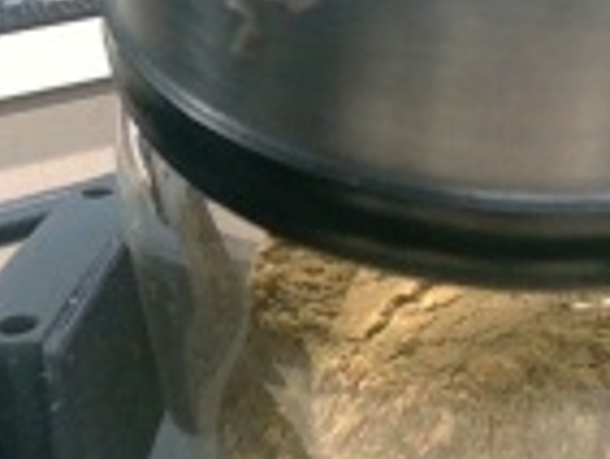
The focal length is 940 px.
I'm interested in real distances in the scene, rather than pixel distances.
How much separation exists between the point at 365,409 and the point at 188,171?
0.02 metres

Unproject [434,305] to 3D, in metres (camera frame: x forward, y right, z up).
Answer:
(0.063, 0.009, -0.005)

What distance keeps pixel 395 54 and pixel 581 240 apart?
0.02m

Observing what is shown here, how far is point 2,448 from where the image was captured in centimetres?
7.9

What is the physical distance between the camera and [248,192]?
63 millimetres

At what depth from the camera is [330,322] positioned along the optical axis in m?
0.07

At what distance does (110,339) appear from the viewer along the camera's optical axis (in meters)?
0.09

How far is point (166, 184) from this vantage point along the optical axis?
2.70 inches

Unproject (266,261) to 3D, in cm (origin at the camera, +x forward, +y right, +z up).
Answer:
(6.6, -0.2, -0.2)

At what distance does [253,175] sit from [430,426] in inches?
0.94

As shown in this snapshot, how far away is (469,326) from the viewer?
0.210ft

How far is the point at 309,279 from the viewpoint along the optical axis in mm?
65

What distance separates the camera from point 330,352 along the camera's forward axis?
0.225ft

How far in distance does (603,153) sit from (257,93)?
2.1 centimetres

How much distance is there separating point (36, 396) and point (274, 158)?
1.23 inches

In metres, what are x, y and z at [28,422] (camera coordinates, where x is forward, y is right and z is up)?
(0.078, -0.022, -0.015)

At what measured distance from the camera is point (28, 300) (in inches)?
3.23
